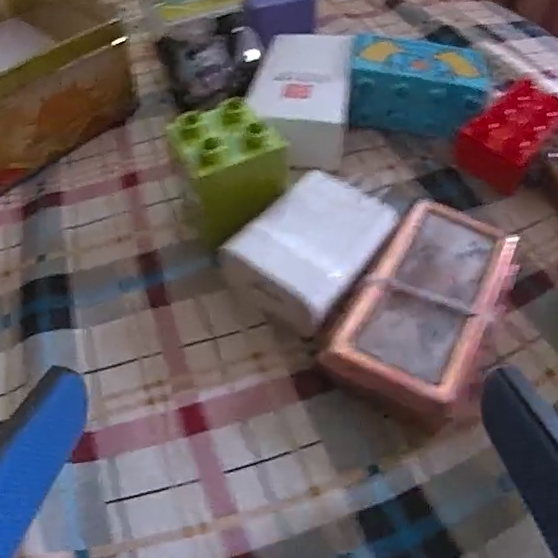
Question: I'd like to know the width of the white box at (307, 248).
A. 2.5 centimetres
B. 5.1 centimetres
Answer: B

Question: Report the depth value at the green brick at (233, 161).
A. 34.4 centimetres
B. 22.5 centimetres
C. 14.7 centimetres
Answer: C

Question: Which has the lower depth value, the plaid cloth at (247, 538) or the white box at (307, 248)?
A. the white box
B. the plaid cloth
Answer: B

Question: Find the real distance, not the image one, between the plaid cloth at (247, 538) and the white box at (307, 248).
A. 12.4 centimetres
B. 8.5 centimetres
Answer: B

